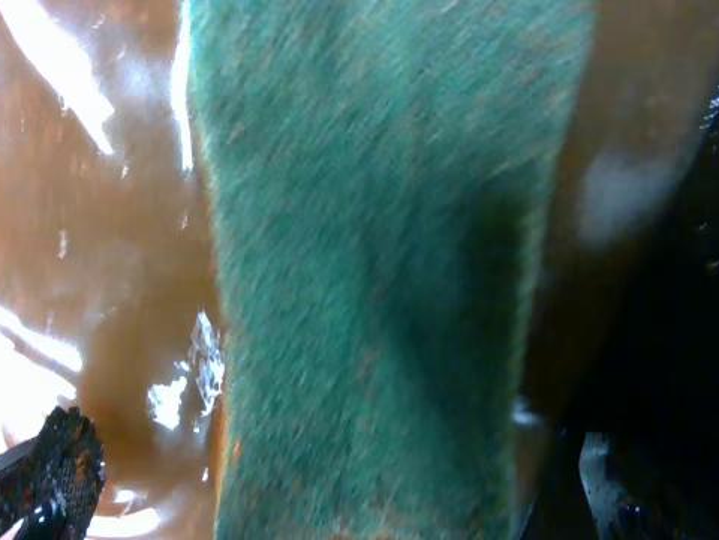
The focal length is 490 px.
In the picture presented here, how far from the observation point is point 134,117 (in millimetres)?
85

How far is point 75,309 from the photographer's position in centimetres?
9.2

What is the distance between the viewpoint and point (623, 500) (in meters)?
0.082

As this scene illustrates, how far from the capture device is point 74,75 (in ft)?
0.268

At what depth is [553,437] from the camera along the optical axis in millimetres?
111

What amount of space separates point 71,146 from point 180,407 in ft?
0.179

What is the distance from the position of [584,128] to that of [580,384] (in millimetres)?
54

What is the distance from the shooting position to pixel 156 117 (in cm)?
8.5

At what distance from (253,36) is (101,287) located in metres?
0.055

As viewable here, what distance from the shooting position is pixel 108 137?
0.085 meters

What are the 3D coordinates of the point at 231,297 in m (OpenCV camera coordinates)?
(-0.025, 0.005, 0.094)

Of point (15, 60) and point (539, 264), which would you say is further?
point (539, 264)

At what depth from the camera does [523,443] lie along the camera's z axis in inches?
4.32

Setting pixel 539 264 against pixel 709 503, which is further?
pixel 539 264

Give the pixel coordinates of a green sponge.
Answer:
(370, 270)

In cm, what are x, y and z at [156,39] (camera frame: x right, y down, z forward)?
(-3.5, -4.0, 8.2)

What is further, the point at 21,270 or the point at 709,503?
the point at 21,270
